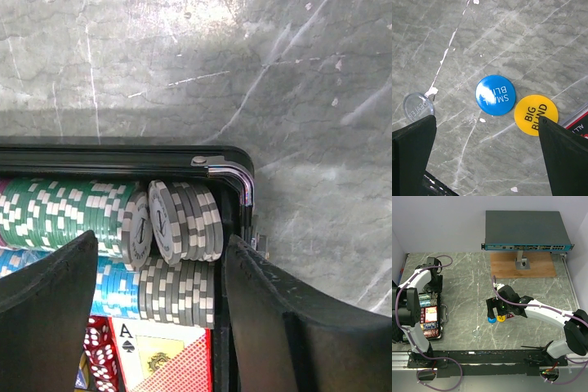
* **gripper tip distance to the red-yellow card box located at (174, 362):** 12.4 centimeters
